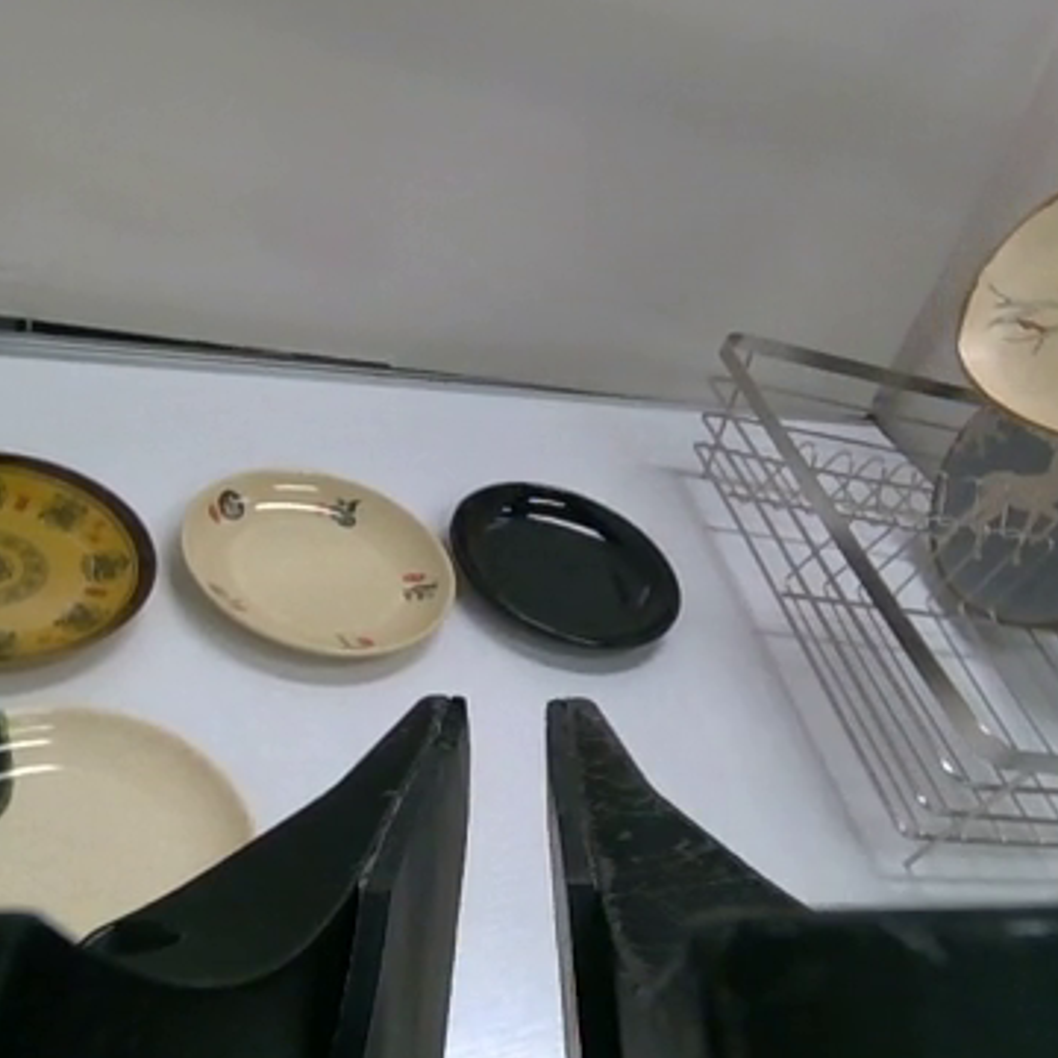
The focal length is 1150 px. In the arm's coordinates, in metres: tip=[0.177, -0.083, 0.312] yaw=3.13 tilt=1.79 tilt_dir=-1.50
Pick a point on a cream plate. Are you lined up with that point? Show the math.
Cream plate: pixel (63, 815)
Where the gripper would land if lowered vertically: below the image
Offset right in the image ≈ -0.093 m
Offset up in the image ≈ 0.204 m
Image right, in the arm's axes = (cos(yaw), sin(yaw)) = (cos(3.13), sin(3.13)) = (-1.000, 0.012)
Image up, in the arm's axes = (-sin(yaw), cos(yaw)) = (-0.012, -1.000)
Move = offset right × image right + offset up × image up = -0.093 × (-1.000, 0.012) + 0.204 × (-0.012, -1.000) = (0.091, -0.205) m
Target = tip + move = (0.177, -0.083) + (0.091, -0.205) = (0.268, -0.288) m
Distance to move = √(0.091² + (-0.205)²) = 0.224 m
Lined up (within 0.02 m)? 0.224 ≥ 0.02, so no
